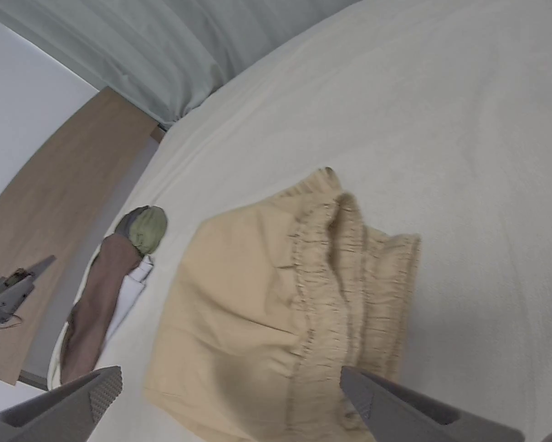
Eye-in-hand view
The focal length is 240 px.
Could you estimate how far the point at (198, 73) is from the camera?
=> Looks like 42.1 inches.
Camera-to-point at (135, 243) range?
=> Somewhere near 18.3 inches.
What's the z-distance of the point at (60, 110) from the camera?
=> Maybe 33.2 inches.
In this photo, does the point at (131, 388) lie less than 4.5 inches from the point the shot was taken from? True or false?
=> False.
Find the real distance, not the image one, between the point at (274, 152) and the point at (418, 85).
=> Around 8.8 inches.
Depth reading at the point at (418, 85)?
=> It's 10.4 inches away.
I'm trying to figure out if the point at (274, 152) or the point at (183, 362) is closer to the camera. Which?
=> That's the point at (183, 362).
